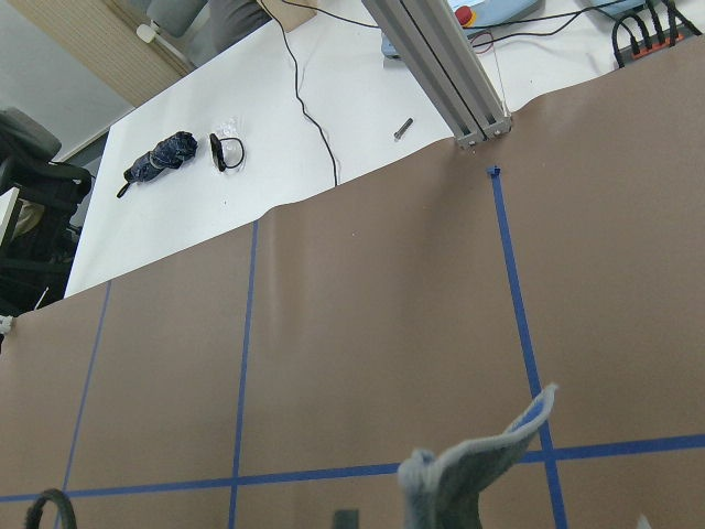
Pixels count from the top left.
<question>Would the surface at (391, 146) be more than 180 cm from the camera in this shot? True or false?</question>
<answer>false</answer>
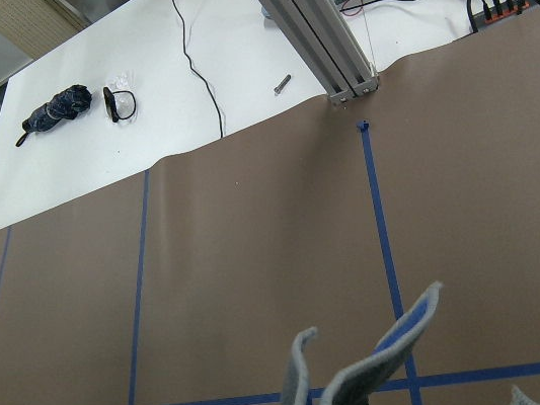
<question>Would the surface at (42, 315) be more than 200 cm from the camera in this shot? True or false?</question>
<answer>false</answer>
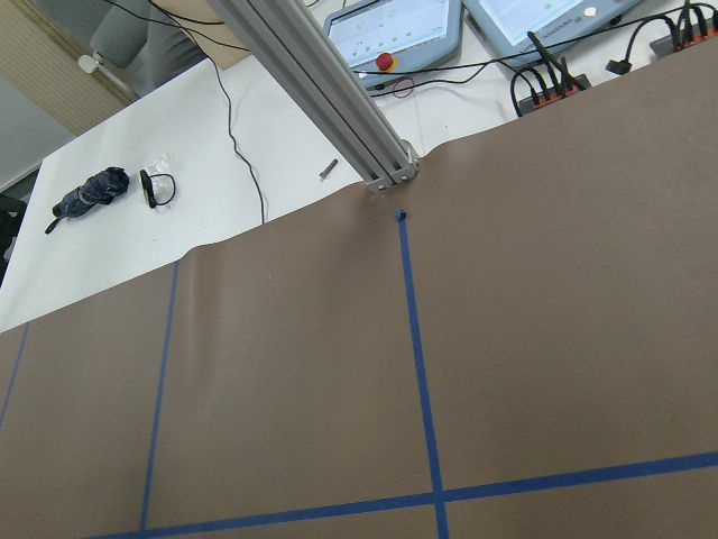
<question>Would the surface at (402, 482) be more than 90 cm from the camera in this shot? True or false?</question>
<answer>false</answer>
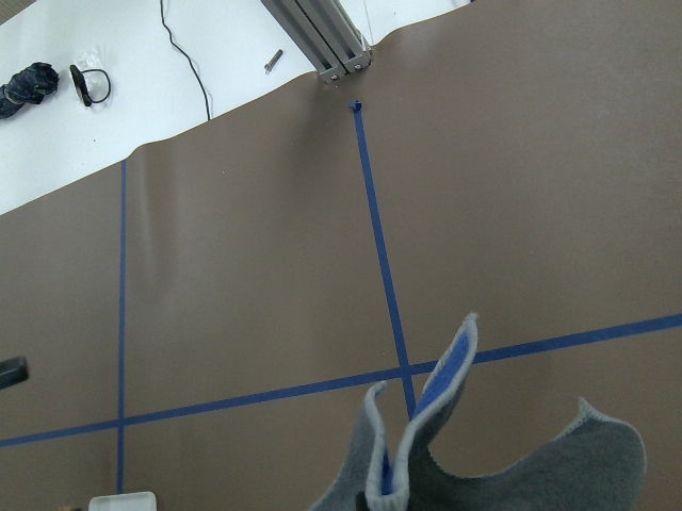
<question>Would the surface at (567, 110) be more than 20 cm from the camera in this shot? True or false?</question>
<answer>true</answer>
